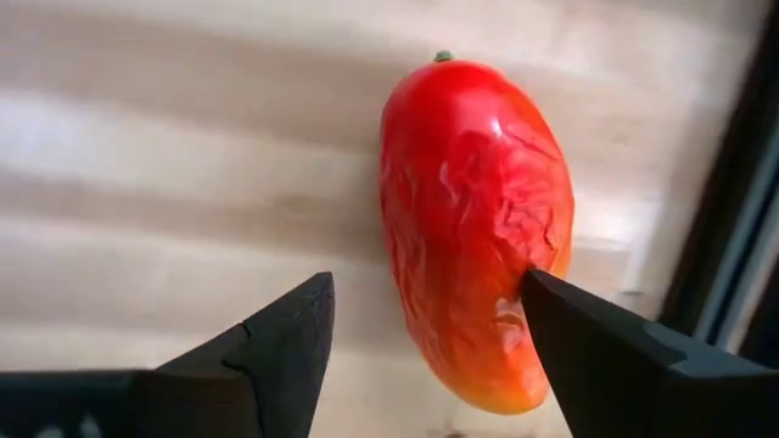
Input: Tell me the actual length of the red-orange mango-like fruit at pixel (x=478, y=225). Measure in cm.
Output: 9.9 cm
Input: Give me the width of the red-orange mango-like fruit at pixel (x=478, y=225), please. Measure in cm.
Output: 5.5 cm
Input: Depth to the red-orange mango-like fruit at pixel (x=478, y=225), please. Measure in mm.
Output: 102 mm
